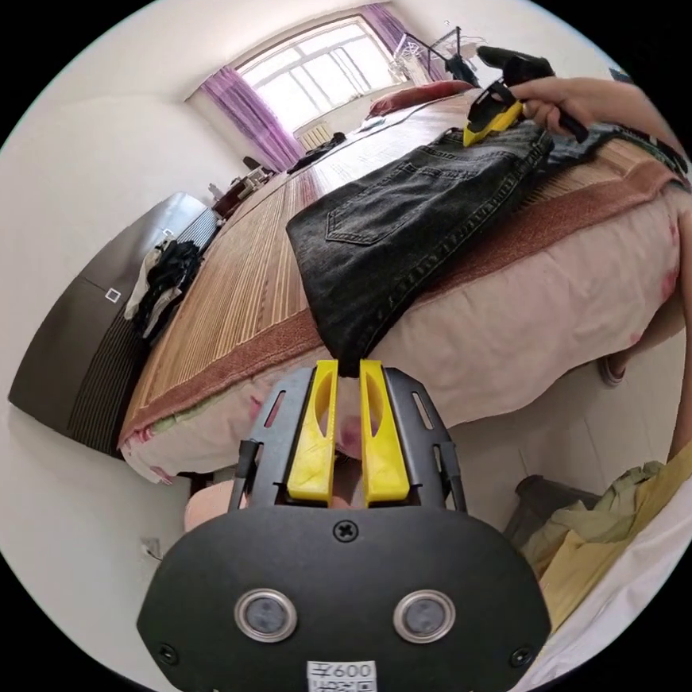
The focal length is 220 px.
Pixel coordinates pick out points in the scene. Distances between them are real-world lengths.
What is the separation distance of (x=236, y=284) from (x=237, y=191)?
10.129ft

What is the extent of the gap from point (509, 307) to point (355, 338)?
0.20m

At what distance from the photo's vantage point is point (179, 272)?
104.4 centimetres

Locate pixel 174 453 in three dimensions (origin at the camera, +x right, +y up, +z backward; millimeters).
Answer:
(-552, -335, -539)

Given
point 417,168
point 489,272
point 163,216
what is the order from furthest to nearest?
point 163,216
point 417,168
point 489,272

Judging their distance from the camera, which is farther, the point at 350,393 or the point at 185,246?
the point at 185,246

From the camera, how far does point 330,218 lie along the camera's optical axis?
0.42 m

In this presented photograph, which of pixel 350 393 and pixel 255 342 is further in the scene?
pixel 255 342

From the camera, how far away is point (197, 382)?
461 millimetres

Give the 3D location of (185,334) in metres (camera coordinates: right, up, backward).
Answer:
(-0.584, 0.049, -0.695)

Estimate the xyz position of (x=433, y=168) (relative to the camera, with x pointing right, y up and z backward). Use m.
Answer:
(0.170, 0.348, -0.343)

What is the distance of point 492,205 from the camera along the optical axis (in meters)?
0.23

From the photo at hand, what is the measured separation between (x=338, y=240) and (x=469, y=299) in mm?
234

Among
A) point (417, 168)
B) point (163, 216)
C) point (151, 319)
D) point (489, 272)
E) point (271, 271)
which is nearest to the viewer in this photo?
point (489, 272)

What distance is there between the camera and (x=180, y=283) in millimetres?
1060

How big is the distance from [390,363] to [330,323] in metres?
0.10

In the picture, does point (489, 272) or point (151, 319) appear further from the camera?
point (151, 319)

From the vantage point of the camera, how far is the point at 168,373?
0.61 meters

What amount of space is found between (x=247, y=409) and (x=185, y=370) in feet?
1.02

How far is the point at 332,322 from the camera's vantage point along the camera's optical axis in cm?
28.9

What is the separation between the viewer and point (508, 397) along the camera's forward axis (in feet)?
0.94

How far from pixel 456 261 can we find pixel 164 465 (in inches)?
44.54

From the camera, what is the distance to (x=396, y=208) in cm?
32.3
